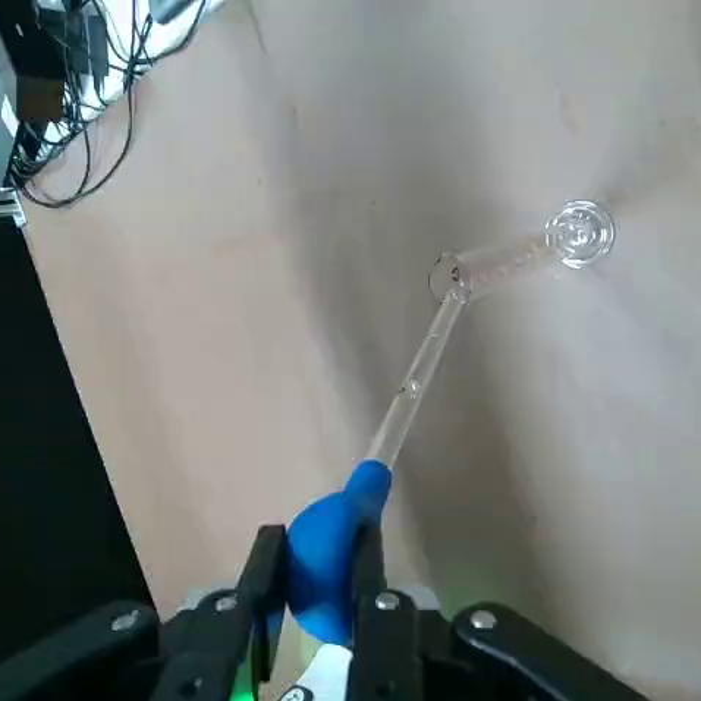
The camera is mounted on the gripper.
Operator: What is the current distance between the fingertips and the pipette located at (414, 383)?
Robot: Approximately 10.0 centimeters
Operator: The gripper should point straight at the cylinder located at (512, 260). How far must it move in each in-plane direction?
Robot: 12.0 centimeters right, then 9.2 centimeters up
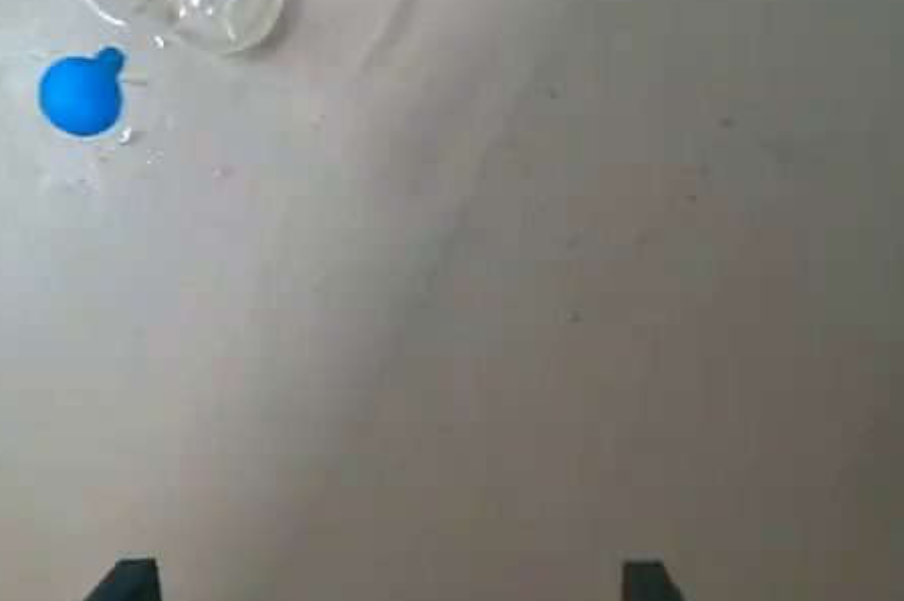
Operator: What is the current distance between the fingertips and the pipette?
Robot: Approximately 27.3 centimeters
